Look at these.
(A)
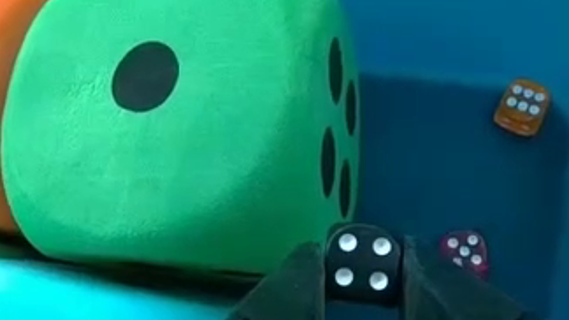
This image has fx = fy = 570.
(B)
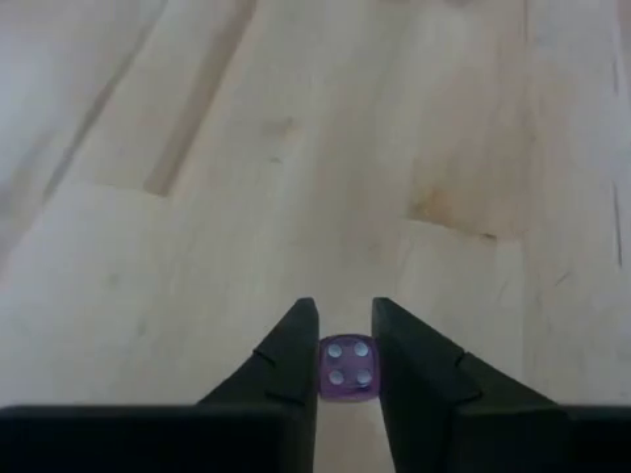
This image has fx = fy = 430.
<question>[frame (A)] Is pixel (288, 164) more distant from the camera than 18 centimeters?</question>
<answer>No</answer>
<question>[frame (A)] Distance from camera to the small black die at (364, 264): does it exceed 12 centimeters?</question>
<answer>No</answer>
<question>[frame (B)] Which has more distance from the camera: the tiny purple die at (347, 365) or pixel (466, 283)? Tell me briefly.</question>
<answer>Pixel (466, 283) sits farther back.</answer>
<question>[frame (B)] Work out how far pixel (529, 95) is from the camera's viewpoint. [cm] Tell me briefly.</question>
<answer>The camera is 18.8 centimeters from pixel (529, 95).</answer>
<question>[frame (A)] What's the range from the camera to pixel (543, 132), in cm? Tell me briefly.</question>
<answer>Looks like 18.4 centimeters.</answer>
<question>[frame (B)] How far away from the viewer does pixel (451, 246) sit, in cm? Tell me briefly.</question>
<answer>Roughly 15.3 centimeters.</answer>
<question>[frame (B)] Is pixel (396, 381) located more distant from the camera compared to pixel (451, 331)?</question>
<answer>No</answer>
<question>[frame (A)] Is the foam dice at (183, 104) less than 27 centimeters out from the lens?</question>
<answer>Yes</answer>
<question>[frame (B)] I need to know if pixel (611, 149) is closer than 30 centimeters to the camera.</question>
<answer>Yes</answer>
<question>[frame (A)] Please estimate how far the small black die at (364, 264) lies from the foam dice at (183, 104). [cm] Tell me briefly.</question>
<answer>Straight line: 5.6 centimeters.</answer>
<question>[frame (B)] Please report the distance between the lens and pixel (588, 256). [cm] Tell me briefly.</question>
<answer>15.3 centimeters or so.</answer>
